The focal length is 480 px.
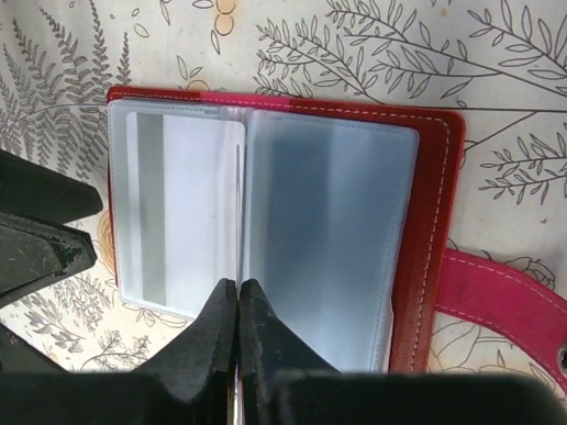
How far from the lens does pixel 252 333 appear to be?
0.10 m

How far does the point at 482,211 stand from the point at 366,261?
39 millimetres

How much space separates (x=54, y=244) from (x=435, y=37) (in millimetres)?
145

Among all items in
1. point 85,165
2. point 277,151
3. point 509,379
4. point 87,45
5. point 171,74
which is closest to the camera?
point 509,379

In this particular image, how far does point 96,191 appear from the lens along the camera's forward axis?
22.9 cm

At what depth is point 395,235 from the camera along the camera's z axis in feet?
0.51

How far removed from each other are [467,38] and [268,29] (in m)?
0.07

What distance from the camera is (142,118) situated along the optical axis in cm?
19.1

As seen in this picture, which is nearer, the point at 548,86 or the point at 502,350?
the point at 548,86

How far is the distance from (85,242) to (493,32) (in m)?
0.15

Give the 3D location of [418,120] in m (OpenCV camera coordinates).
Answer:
(0.039, -0.027, 0.145)

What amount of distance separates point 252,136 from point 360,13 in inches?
2.13

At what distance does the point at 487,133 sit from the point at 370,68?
0.131 ft

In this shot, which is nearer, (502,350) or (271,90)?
(502,350)

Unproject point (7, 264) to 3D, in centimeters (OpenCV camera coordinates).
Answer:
(-10.2, 1.9, 16.6)

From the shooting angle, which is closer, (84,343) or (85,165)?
(85,165)

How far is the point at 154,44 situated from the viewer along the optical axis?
0.20 m

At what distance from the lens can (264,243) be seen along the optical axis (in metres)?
0.18

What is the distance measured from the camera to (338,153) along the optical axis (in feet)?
0.52

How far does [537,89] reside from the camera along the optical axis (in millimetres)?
131

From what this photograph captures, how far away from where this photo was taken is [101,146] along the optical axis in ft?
0.77

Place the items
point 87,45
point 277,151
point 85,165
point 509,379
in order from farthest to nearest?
1. point 85,165
2. point 87,45
3. point 277,151
4. point 509,379

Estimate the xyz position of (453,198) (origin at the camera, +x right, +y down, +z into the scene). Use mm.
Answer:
(50, -4, 146)
